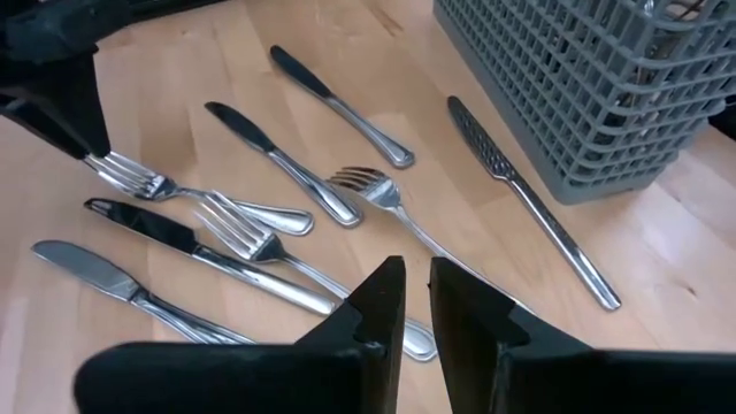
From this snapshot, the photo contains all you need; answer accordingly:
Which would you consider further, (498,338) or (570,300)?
(570,300)

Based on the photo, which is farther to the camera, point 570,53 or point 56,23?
point 570,53

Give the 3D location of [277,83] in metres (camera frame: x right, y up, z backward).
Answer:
(-0.097, 0.131, -0.383)

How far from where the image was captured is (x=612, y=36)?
194 mm

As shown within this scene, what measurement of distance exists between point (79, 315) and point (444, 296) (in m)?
0.27

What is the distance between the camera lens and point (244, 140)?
33.6cm

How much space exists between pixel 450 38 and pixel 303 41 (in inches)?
6.55

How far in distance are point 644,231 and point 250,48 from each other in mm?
420

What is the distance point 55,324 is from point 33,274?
0.170 ft

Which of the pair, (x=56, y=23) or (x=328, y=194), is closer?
(x=56, y=23)

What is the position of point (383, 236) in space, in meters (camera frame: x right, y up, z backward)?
(0.009, -0.019, -0.270)

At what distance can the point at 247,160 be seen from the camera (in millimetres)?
322

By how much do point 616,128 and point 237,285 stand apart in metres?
0.26

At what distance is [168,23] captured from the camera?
467mm

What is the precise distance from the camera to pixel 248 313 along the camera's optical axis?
0.24 m

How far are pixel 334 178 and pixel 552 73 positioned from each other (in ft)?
0.57

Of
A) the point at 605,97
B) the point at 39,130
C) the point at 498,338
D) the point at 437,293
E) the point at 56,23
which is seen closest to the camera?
the point at 498,338

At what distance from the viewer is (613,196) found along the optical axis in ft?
0.92

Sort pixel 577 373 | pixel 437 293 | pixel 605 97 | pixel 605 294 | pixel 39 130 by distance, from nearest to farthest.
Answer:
pixel 577 373 < pixel 437 293 < pixel 605 97 < pixel 605 294 < pixel 39 130

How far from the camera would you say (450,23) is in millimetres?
406

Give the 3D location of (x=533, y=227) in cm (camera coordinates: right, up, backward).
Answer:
(11.7, -1.2, -26.8)

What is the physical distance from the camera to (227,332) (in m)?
0.23

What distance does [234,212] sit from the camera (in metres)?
0.29
